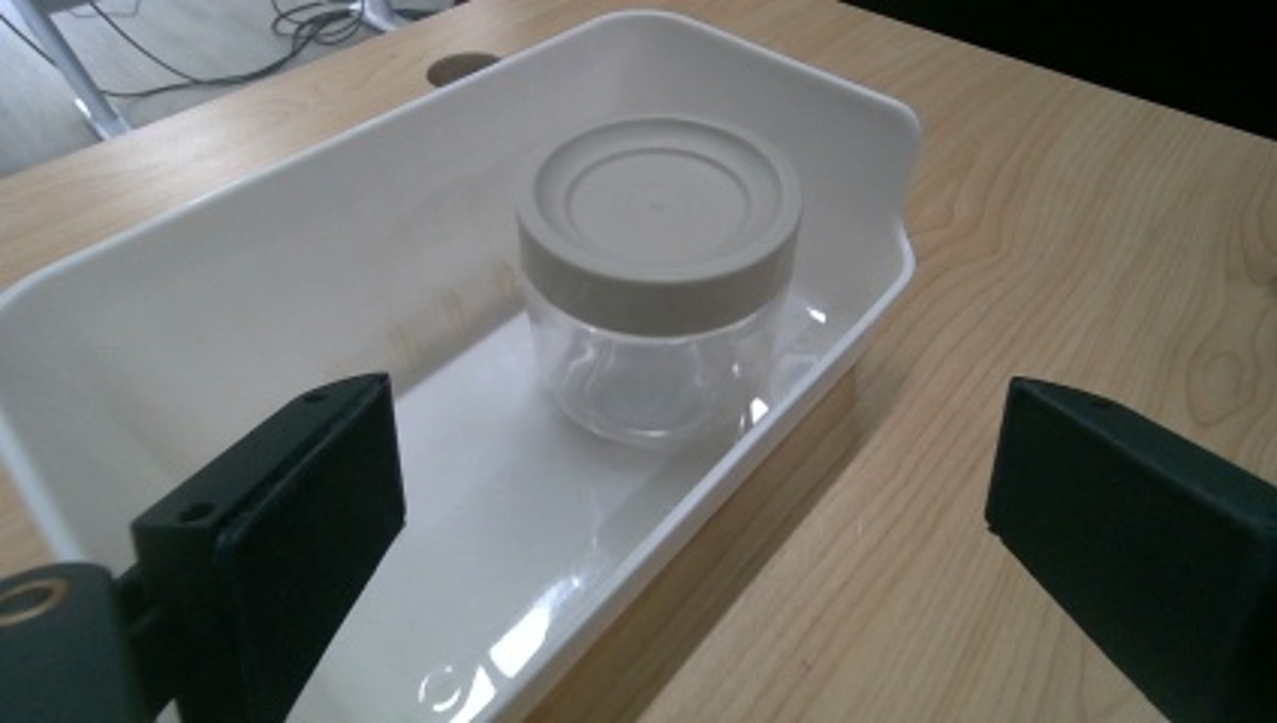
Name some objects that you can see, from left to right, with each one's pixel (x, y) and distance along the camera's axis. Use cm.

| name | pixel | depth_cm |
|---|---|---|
| white plastic tray | [128, 363] | 17.6 |
| clear jar with lid | [658, 251] | 17.2 |

